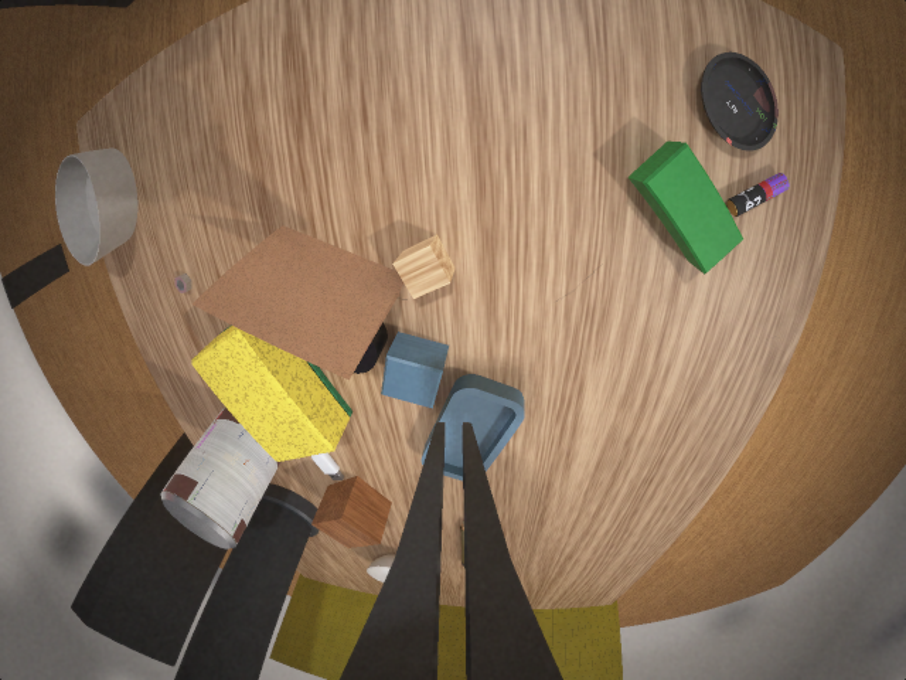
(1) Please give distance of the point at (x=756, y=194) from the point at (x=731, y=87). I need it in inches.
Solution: 2.3
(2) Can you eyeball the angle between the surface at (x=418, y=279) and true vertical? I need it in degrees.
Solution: 90
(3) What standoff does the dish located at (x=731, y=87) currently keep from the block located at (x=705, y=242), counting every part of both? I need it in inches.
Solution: 1.0
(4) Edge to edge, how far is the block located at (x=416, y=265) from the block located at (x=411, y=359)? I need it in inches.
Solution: 1.3
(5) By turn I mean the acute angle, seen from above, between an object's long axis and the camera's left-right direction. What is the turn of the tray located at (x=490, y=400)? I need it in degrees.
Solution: 70
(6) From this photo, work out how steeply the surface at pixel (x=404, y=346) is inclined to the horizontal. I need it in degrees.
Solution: 90
